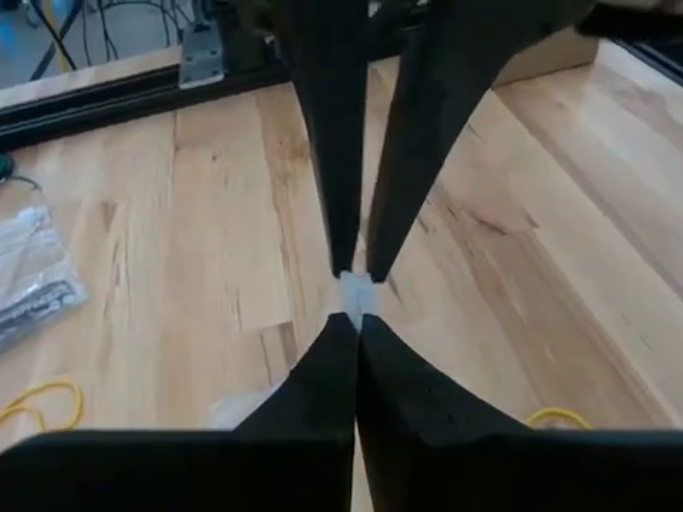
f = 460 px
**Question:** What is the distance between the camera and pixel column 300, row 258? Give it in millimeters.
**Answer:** 332 mm.

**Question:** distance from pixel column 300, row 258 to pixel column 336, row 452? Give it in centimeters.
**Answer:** 29.9 cm.

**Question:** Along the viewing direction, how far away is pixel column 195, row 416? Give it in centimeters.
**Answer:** 25.8 cm.

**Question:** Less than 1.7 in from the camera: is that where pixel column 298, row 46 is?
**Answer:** No.

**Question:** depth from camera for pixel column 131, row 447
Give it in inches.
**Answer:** 1.3 in.

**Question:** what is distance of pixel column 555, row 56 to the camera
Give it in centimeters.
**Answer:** 44.4 cm.

